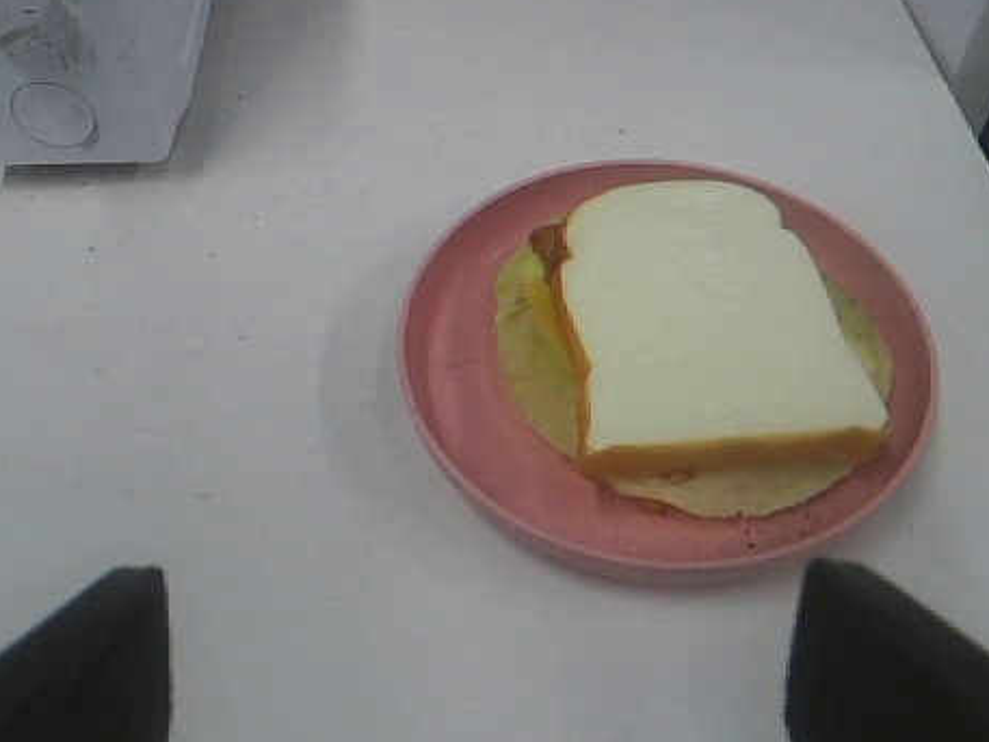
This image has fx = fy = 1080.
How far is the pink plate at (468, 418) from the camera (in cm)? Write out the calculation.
True span ≈ 20.8 cm
Edge pixels: (401, 372), (935, 372)
Span in pixels = 935 - 401 = 534 px
Depth = focal length × true span / span in pixels = 1080 × 20.8 / 534 = 42.1 cm
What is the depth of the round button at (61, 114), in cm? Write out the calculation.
True span ≈ 3.6 cm
Edge pixels: (11, 114), (94, 114)
Span in pixels = 94 - 11 = 83 px
Depth = focal length × true span / span in pixels = 1080 × 3.6 / 83 = 46.8 cm
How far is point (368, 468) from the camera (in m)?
0.425
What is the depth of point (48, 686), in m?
0.089
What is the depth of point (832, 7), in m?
0.629
